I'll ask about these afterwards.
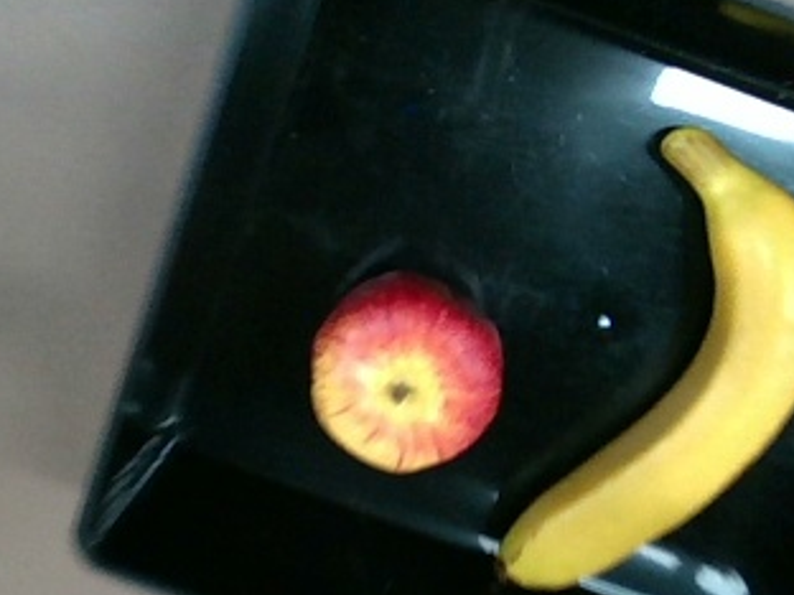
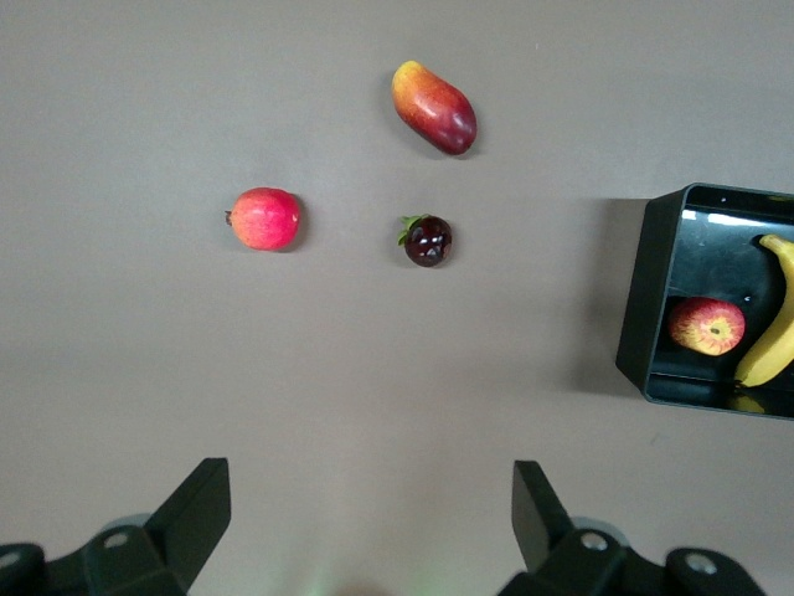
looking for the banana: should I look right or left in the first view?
right

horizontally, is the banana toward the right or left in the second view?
right

